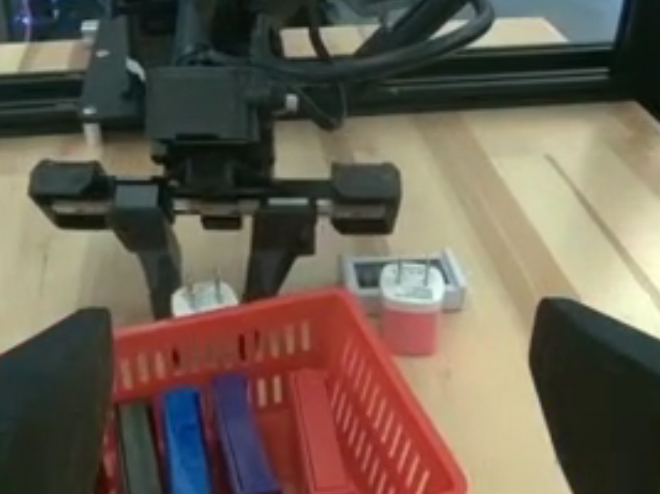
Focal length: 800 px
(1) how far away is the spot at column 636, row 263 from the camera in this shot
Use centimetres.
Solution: About 46.4 cm
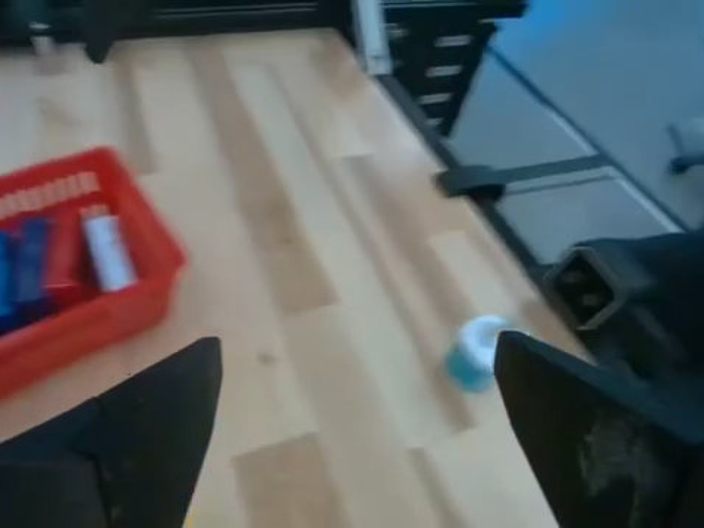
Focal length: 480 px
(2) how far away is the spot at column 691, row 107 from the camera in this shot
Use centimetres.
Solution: About 237.9 cm
